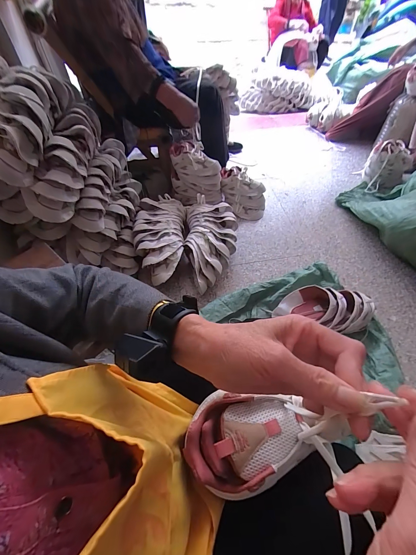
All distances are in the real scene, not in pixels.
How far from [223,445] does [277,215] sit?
100.5 cm

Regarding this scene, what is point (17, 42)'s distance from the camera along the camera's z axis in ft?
2.547

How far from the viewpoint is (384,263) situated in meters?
0.962

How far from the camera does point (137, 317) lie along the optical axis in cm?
25.4

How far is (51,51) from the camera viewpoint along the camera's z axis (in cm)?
83.1

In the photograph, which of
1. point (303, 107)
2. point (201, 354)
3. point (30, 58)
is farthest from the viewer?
point (303, 107)

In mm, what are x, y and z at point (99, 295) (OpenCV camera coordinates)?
(-121, 20, 279)

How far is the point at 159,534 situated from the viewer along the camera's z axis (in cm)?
23.4

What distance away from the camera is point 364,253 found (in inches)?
39.14

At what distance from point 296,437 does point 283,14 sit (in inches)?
82.76

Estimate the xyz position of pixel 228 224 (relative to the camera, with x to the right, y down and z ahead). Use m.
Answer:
(0.079, -0.204, 0.967)

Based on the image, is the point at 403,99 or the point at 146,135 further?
the point at 403,99

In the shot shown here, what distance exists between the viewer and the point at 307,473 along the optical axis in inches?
12.41

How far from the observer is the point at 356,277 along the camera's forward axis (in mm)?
942

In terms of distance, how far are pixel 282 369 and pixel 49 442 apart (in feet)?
0.622

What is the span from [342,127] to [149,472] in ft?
5.471

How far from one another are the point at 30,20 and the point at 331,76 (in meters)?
1.723

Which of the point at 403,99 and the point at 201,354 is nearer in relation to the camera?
the point at 201,354

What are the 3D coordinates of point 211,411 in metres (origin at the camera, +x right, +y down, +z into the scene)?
(0.005, 0.178, 0.330)

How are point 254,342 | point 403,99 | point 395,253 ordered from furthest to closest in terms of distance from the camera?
point 403,99, point 395,253, point 254,342

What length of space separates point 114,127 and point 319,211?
89.9 centimetres

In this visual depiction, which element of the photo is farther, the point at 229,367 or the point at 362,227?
the point at 362,227

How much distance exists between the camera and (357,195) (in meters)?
1.172
